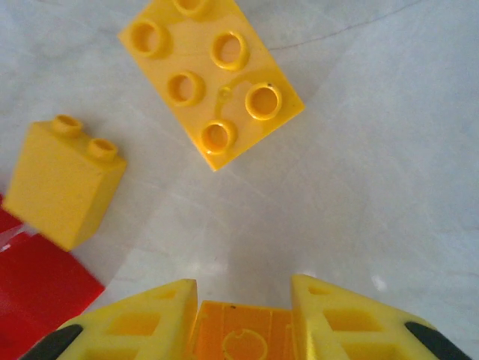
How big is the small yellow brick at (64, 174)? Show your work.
True span: about 4.1 cm
Edge pixels: (37, 230), (85, 134)
Span in the image = sqrt((85 - 37)^2 + (230 - 134)^2) = 107 px
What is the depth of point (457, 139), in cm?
8.9
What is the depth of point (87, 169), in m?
0.101
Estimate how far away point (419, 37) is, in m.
0.085
